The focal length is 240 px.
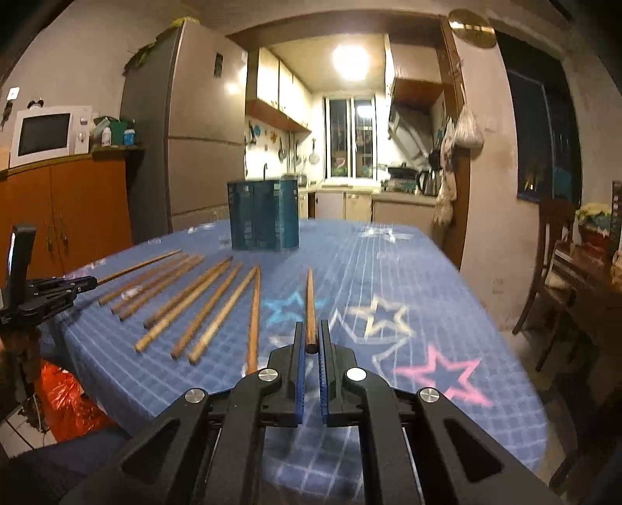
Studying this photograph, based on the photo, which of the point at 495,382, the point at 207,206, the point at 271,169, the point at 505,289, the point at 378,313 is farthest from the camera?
the point at 271,169

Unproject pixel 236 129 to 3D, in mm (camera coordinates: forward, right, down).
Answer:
(1164, -413, -768)

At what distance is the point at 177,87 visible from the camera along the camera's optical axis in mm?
710

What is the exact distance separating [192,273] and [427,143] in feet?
7.213

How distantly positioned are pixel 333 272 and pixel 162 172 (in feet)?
3.037

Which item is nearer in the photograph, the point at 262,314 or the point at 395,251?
the point at 262,314

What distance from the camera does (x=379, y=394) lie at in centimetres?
5.9

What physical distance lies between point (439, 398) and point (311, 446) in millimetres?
80

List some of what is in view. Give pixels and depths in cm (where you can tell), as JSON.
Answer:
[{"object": "wooden chair", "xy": [551, 248]}, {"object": "microwave", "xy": [48, 134]}, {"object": "table", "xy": [350, 272], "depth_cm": 34.4}]

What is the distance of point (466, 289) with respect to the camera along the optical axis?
0.879 feet

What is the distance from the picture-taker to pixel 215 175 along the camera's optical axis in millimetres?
1090

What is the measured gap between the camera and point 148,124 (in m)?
0.804

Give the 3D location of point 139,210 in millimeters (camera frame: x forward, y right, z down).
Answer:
(967, -858, -275)

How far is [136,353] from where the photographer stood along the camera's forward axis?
158 millimetres

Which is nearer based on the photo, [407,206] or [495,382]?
[495,382]

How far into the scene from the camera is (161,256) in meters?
0.437

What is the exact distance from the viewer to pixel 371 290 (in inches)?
11.08

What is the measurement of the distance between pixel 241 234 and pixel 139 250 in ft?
1.013
